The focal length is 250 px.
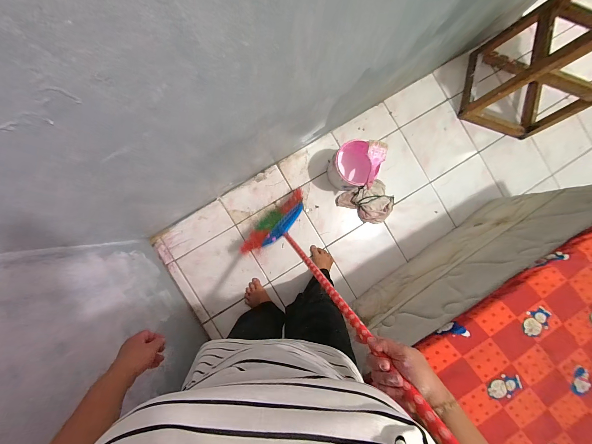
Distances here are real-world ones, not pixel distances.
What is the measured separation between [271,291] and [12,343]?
73.7 centimetres

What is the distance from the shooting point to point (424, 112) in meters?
1.096

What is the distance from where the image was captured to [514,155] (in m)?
1.151

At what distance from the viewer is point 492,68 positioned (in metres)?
1.152

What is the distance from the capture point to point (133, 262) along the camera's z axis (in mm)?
822

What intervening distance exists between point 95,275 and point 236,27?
66.4 centimetres

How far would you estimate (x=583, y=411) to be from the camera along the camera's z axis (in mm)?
563

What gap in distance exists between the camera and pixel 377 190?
3.524 ft

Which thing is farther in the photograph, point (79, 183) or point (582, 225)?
point (582, 225)

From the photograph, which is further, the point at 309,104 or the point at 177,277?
the point at 177,277

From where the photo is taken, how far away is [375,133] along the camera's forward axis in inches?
43.86

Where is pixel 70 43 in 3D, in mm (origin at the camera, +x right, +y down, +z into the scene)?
(-198, -157, 220)

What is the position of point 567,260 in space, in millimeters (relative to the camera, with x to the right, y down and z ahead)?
(617, 88, 568)

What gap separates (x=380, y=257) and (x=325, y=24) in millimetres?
915

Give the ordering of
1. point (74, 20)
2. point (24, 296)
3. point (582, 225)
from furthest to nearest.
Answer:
point (582, 225) > point (24, 296) > point (74, 20)

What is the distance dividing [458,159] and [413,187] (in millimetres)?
231

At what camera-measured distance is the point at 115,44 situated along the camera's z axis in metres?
0.239

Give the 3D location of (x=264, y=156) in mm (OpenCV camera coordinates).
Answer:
(-113, -239, 912)

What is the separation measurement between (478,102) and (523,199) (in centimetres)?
44.1

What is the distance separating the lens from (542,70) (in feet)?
2.748

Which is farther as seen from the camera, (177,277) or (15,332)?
(177,277)

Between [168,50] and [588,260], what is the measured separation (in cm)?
90.9

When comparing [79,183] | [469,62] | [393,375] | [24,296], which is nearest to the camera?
[393,375]
